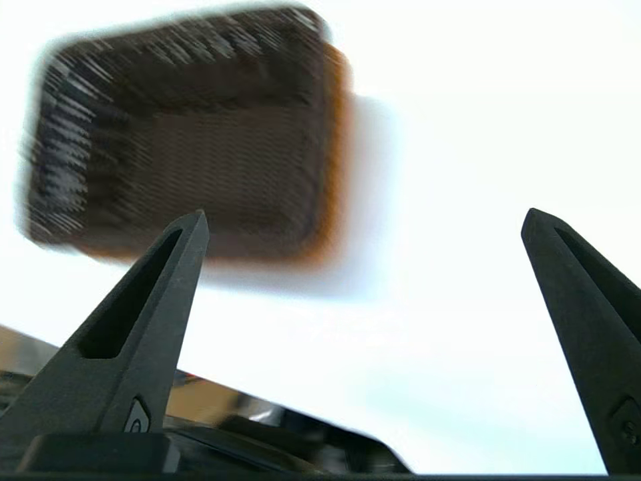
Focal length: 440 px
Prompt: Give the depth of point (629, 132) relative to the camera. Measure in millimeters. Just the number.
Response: 326

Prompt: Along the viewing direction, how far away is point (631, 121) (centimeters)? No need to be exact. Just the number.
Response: 33

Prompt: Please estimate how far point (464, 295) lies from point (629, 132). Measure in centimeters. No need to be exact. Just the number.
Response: 17

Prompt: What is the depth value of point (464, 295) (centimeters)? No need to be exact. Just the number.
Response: 34

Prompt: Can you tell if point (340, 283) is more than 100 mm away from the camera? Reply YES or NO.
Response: YES

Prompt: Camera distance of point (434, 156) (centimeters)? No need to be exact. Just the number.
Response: 35

